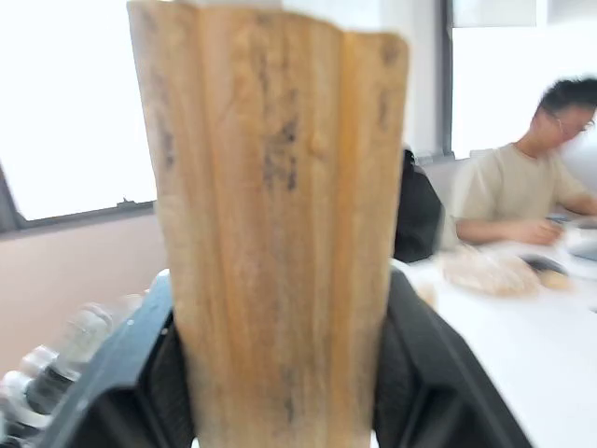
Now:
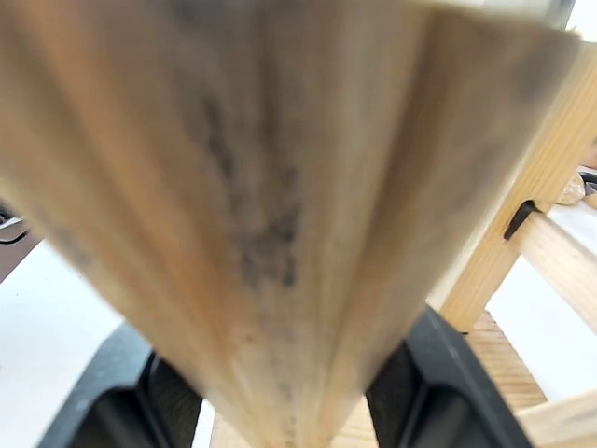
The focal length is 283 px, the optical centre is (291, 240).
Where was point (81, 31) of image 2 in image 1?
out of view
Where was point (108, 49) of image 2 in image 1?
out of view
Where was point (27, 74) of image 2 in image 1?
out of view
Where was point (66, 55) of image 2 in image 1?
out of view
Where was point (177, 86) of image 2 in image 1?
out of view
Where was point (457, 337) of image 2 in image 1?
on the gripper
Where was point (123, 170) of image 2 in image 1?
out of view
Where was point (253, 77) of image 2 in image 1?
out of view
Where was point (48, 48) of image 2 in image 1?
out of view
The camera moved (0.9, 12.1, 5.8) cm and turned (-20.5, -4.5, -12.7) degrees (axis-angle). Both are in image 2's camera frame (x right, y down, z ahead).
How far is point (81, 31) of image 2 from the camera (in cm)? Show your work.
In image 1: out of view, so can't triangulate
Estimated depth ≈ 3.9 cm
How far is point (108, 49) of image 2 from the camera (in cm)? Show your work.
In image 1: out of view, so can't triangulate
Estimated depth ≈ 4.0 cm
